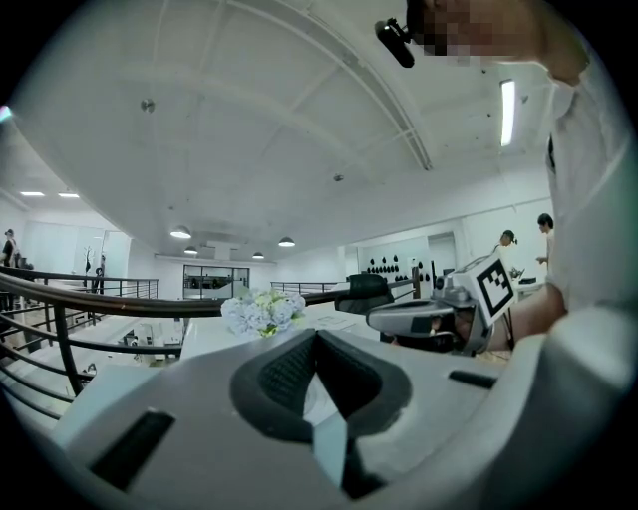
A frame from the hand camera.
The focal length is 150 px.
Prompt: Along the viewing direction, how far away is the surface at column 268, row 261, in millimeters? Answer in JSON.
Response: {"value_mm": 6757}

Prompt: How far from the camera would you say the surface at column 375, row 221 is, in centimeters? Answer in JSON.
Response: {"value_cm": 392.3}

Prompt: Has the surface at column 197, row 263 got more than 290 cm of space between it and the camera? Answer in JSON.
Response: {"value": true}

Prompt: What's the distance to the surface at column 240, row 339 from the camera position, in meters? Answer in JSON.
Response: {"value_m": 0.231}

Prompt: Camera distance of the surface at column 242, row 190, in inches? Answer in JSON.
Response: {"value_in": 148.2}

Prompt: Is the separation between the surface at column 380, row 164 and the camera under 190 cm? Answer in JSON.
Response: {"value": false}

